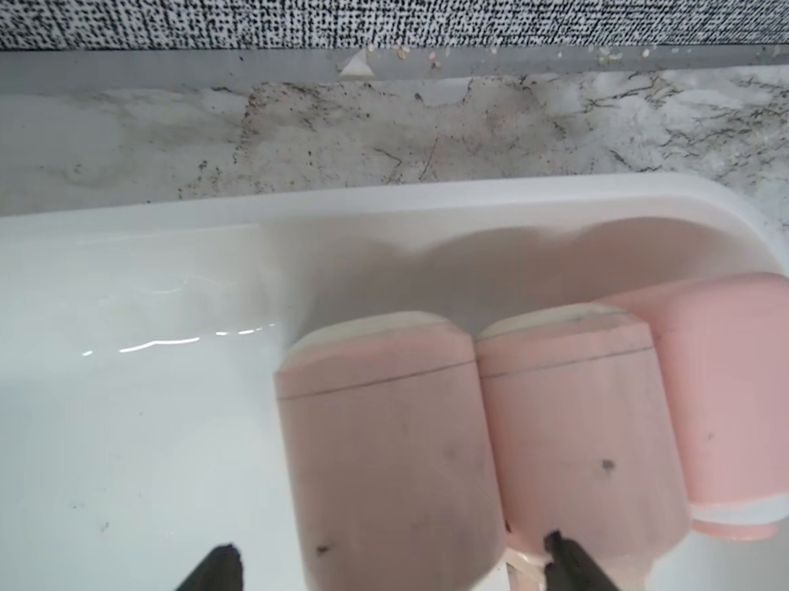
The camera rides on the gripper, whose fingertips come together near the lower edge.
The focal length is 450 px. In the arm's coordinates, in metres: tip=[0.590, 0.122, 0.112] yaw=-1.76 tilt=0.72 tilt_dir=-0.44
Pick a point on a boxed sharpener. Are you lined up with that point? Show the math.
Boxed sharpener: pixel (393, 472)
Where the gripper would land if lowered vertically: (393, 572)
Error right in the image ≈ -0.001 m
Error up in the image ≈ 0.020 m
Image right, in the arm's axes = (cos(yaw), sin(yaw)) = (cos(-1.76), sin(-1.76)) = (-0.188, -0.982)
Image up, in the arm's axes = (-sin(yaw), cos(yaw)) = (0.982, -0.188)
Move = error right × image right + error up × image up = -0.001 × (-0.188, -0.982) + 0.020 × (0.982, -0.188) = (0.020, -0.003) m
New position = tip + move = (0.590, 0.122) + (0.020, -0.003) = (0.610, 0.119) m
Distance to move = √(0.020² + (-0.003)²) = 0.02022 m
Lined up (within 0.02 m)? 0.02022 ≥ 0.02, so no
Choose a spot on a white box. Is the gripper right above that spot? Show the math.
White box: pixel (44, 222)
Where the gripper would land if lowered vertically: (393, 572)
Error right in the image ≈ -0.085 m
Error up in the image ≈ 0.074 m
Image right, in the arm's axes = (cos(yaw), sin(yaw)) = (cos(-1.76), sin(-1.76)) = (-0.188, -0.982)
Image up, in the arm's axes = (-sin(yaw), cos(yaw)) = (0.982, -0.188)
Move = error right × image right + error up × image up = -0.085 × (-0.188, -0.982) + 0.074 × (0.982, -0.188) = (0.089, 0.070) m
New position = tip + move = (0.590, 0.122) + (0.089, 0.070) = (0.679, 0.192) m
Distance to move = √(0.089² + 0.070²) = 0.113 m
Lined up (within 0.02 m)? 0.113 ≥ 0.02, so no
